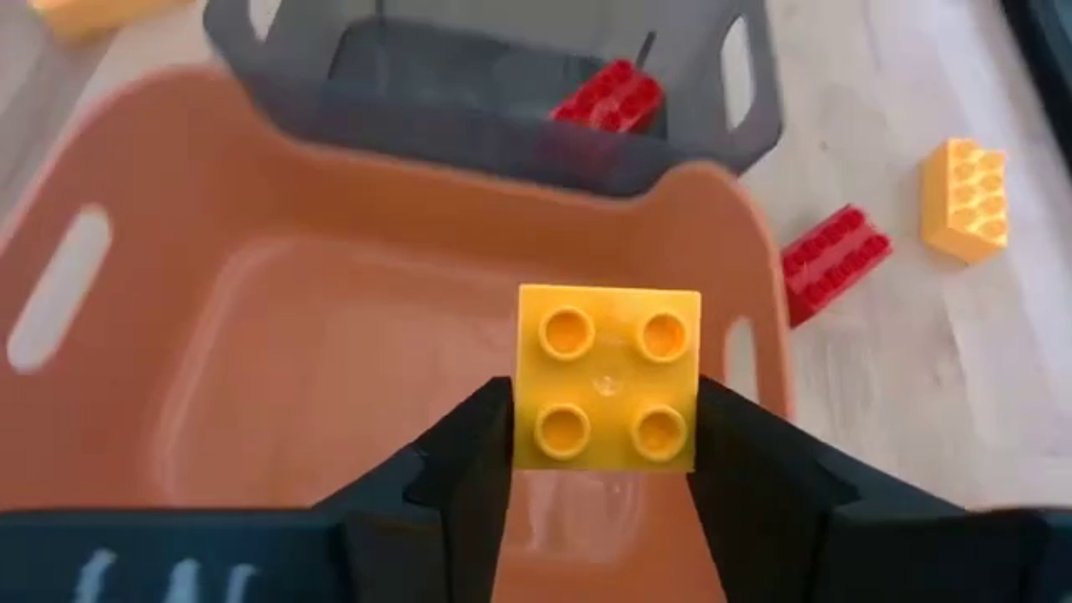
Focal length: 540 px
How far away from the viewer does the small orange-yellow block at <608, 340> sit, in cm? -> 9.2 centimeters
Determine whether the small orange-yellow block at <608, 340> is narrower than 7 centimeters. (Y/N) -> Y
